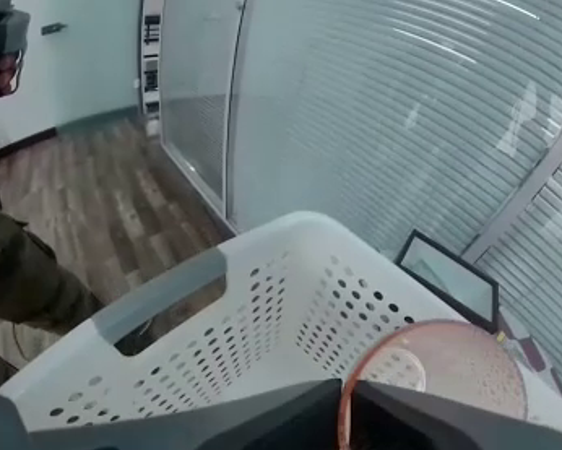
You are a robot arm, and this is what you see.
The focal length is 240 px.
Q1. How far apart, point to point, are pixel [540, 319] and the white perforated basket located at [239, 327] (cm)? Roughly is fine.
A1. ~67 cm

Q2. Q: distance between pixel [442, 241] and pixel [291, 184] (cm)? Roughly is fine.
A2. ~63 cm

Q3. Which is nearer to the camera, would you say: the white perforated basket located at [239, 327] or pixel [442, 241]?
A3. the white perforated basket located at [239, 327]

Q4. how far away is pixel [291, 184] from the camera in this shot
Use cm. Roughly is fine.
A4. ~101 cm

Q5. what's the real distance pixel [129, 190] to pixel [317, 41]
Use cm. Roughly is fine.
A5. ~181 cm

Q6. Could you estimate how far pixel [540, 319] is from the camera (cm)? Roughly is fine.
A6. ~34 cm

